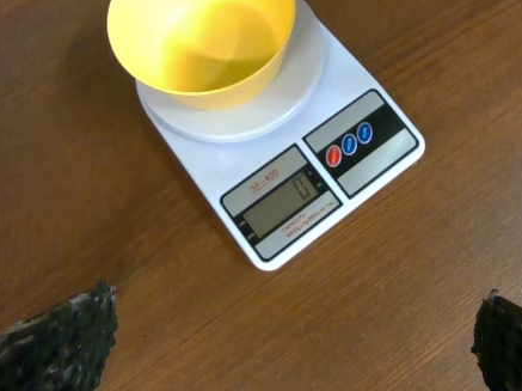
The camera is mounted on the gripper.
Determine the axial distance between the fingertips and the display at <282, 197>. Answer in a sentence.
Only counting the approach direction, the display at <282, 197> is forward of the fingertip plane by 6.6 in.
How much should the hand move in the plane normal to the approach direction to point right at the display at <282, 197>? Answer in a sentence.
Aligning the claw with the display at <282, 197> in the tool frame takes 0.5 in left and 2.4 in down.
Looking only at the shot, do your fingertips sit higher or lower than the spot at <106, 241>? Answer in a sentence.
In the shot, the fingertips appear lower than the spot at <106, 241>.
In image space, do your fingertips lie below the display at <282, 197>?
Yes.
